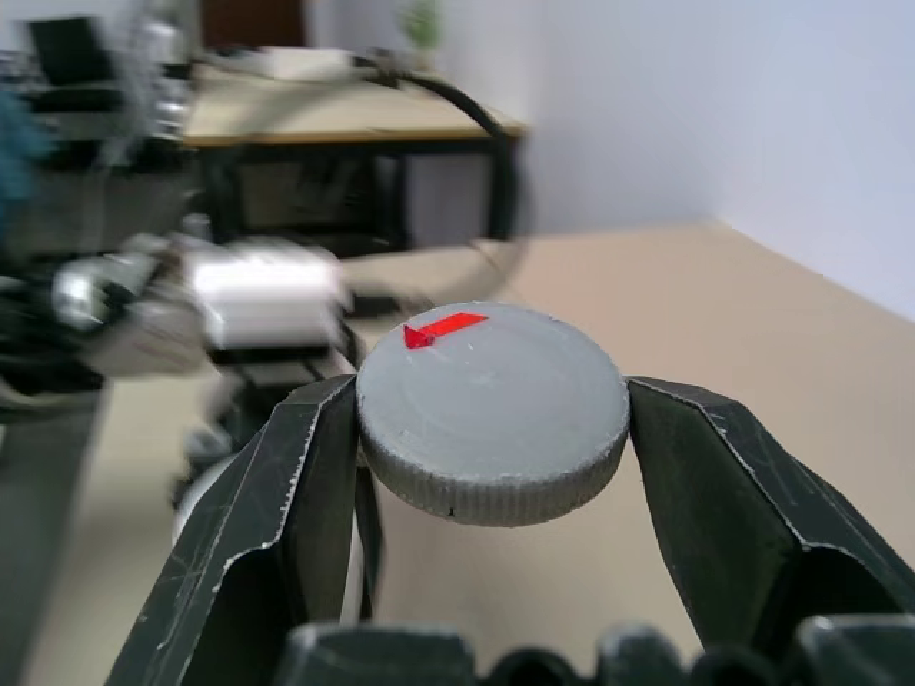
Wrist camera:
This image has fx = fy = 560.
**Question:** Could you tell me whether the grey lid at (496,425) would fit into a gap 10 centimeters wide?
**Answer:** Yes

